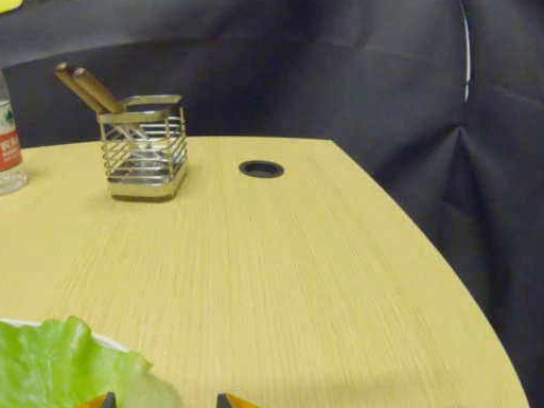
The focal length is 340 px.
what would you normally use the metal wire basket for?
it's normally used for holding utensils or other small items.
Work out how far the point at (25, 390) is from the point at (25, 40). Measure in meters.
0.765
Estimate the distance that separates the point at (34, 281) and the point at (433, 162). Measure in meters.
0.837
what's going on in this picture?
a light wooden table holds a metal wire basket with wooden handles sticking out, part of a plastic bottle on the left and some leafy greens on a white plate up close, with dark fabric behind.
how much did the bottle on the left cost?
i can't tell what it cost from the photo.
